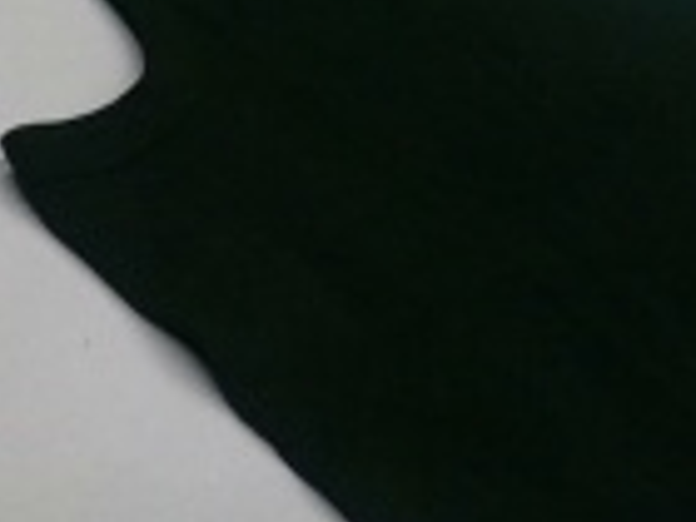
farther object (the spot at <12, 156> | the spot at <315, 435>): The spot at <12, 156>
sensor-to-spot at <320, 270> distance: 27 cm
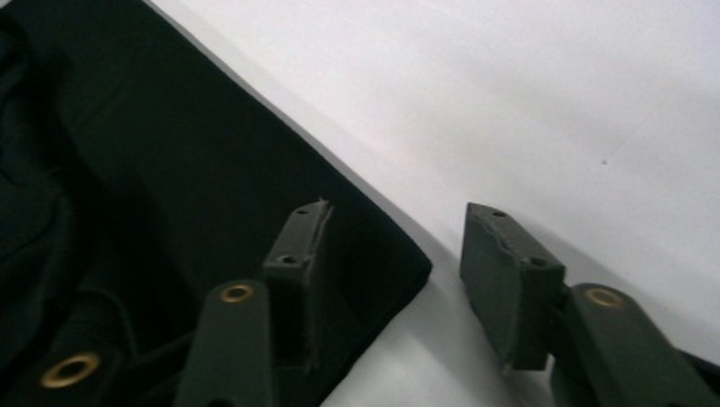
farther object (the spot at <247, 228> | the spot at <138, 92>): The spot at <138, 92>
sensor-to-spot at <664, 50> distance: 12 cm
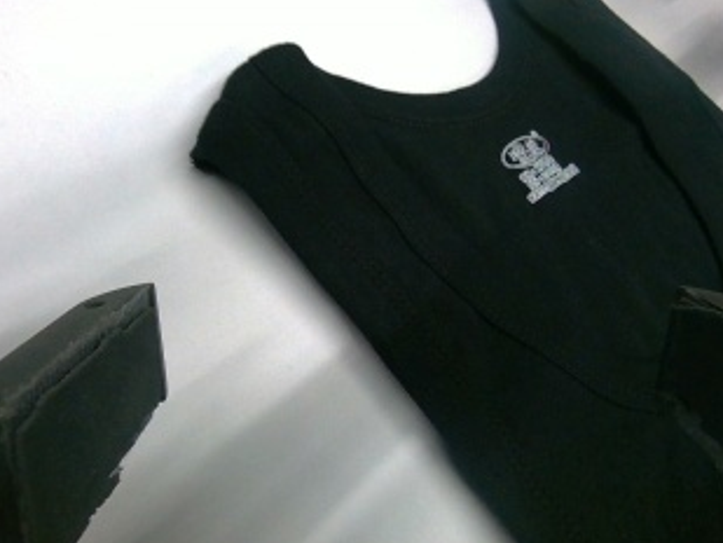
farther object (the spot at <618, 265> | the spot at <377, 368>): The spot at <618, 265>
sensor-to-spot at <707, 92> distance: 24 cm
